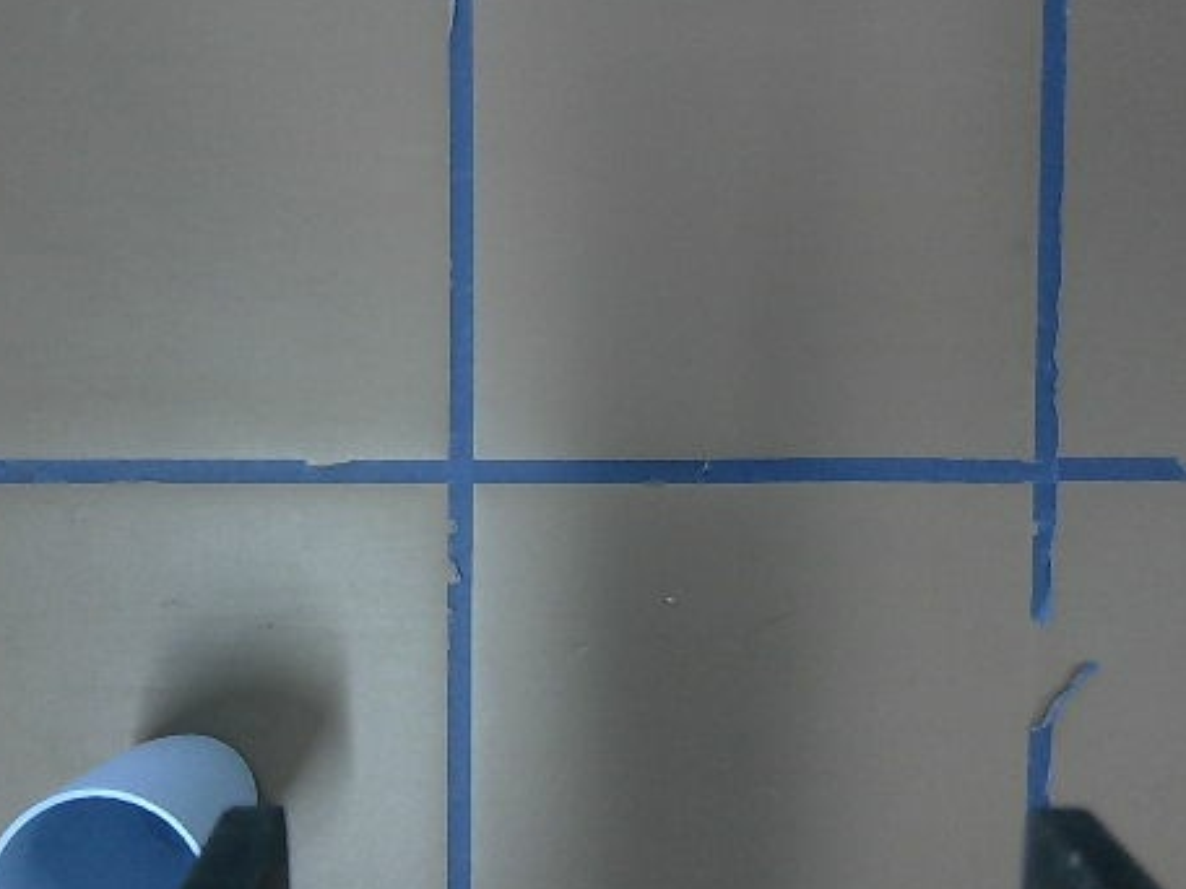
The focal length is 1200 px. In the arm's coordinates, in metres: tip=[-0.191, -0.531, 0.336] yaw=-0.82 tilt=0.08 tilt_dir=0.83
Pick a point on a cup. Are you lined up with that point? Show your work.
Cup: at (81, 879)
Where the gripper would land: (589, 524)
Error right in the image ≈ -0.193 m
Error up in the image ≈ -0.128 m
Image right, in the arm's axes = (cos(yaw), sin(yaw)) = (cos(-0.82), sin(-0.82)) = (0.682, -0.731)
Image up, in the arm's axes = (-sin(yaw), cos(yaw)) = (0.731, 0.682)
Move = error right * image right + error up * image up = -0.193 * (0.682, -0.731) + (-0.128) * (0.731, 0.682) = (-0.225, 0.054) m
New position = tip + move = (-0.191, -0.531) + (-0.225, 0.054) = (-0.416, -0.477) m
Length of the move = sqrt((-0.225)^2 + 0.054^2) = 0.231 m
Lined up (within 0.02 m)? 0.231 >= 0.02, so no
